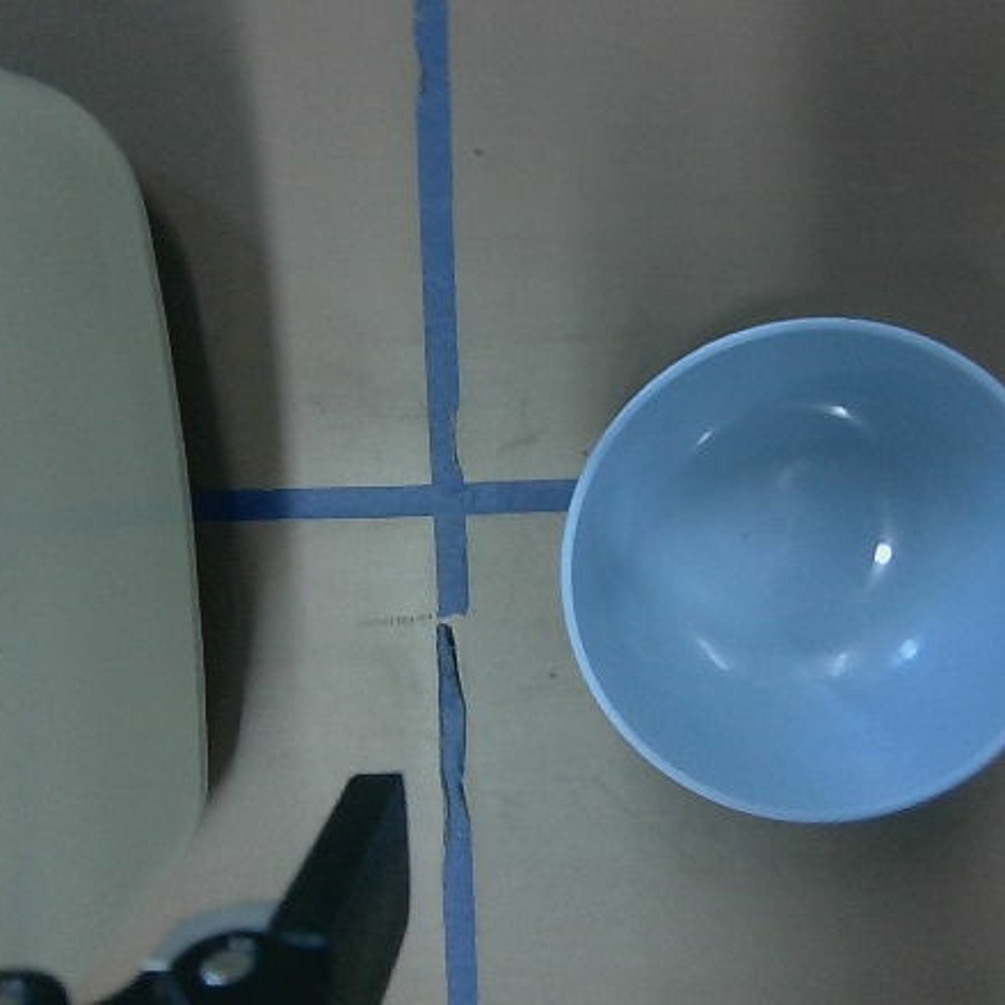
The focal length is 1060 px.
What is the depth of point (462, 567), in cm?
34.2
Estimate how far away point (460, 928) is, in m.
0.361
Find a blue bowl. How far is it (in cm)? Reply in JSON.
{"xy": [821, 569], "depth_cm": 33.5}
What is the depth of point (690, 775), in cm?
29.2
